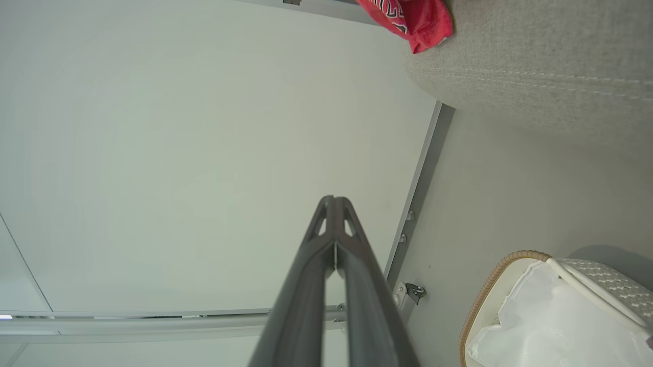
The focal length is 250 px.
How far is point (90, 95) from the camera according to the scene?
0.58 meters

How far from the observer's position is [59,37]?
533mm

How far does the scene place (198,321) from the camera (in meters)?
0.83

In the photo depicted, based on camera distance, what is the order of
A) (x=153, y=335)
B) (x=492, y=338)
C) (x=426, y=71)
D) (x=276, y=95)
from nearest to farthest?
(x=426, y=71) → (x=492, y=338) → (x=276, y=95) → (x=153, y=335)

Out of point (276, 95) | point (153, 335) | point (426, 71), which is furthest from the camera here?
point (153, 335)

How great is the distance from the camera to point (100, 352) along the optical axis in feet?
2.47

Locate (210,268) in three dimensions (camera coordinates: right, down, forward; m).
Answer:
(-0.390, 0.284, 0.816)

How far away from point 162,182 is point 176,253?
245 millimetres

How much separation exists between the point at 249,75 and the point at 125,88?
0.973 feet

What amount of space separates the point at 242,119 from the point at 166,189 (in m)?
0.30

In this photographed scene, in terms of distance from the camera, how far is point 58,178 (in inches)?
25.11

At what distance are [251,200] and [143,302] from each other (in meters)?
0.57

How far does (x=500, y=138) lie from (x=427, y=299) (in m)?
0.52

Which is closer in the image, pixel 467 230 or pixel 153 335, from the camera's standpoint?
pixel 467 230

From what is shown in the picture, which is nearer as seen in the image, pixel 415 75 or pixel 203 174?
pixel 415 75

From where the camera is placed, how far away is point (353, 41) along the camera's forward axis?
61.3cm

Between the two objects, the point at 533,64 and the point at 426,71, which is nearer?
the point at 533,64

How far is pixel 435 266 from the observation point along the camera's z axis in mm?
753

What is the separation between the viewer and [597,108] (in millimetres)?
141

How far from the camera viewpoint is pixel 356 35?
1.998ft

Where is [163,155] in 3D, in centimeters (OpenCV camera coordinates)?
(-43.2, -7.4, 66.5)

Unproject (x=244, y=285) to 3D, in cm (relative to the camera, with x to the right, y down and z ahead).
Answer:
(-29.3, 36.3, 86.1)

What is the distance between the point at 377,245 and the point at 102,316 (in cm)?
102.4
